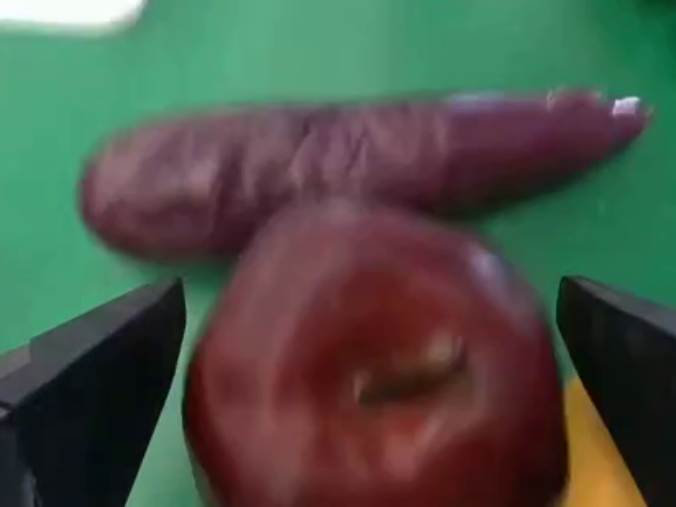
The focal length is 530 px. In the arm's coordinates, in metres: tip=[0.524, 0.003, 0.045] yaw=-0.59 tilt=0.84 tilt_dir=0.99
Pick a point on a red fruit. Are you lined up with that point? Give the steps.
Red fruit: pixel (373, 358)
Going straight down, the gripper lands at: (373, 309)
Gap right in the image ≈ -0.002 m
Gap up in the image ≈ -0.016 m
Image right, in the arm's axes = (cos(yaw), sin(yaw)) = (cos(-0.59), sin(-0.59)) = (0.831, -0.556)
Image up, in the arm's axes = (-sin(yaw), cos(yaw)) = (0.556, 0.831)
Move = gap right × image right + gap up × image up = -0.002 × (0.831, -0.556) + (-0.016) × (0.556, 0.831) = (-0.011, -0.012) m
New position = tip + move = (0.524, 0.003) + (-0.011, -0.012) = (0.513, -0.009) m
Length of the move = √((-0.011)² + (-0.012)²) = 0.016 m
Lined up (within 0.02 m)? 0.016 < 0.02, so yes
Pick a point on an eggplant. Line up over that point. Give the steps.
Eggplant: pixel (353, 164)
Going straight down, the gripper lands at: (373, 309)
Gap right in the image ≈ -0.003 m
Gap up in the image ≈ 0.037 m
Image right, in the arm's axes = (cos(yaw), sin(yaw)) = (cos(-0.59), sin(-0.59)) = (0.831, -0.556)
Image up, in the arm's axes = (-sin(yaw), cos(yaw)) = (0.556, 0.831)
Move = gap right × image right + gap up × image up = -0.003 × (0.831, -0.556) + 0.037 × (0.556, 0.831) = (0.018, 0.032) m
New position = tip + move = (0.524, 0.003) + (0.018, 0.032) = (0.542, 0.035) m
Length of the move = √(0.018² + 0.032²) = 0.037 m
Lined up already (within 0.02 m)? 0.037 ≥ 0.02, so no
